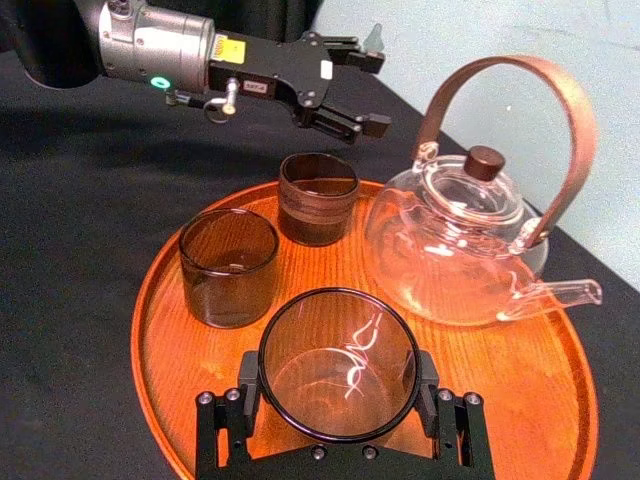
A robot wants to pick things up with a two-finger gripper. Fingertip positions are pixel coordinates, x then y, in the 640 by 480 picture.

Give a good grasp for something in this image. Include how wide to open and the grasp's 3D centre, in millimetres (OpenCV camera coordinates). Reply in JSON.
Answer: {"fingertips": [[267, 193], [363, 207]], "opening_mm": 90, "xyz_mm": [-6, -42, 366]}

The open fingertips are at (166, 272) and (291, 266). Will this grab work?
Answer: Yes

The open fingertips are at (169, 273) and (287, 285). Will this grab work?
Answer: Yes

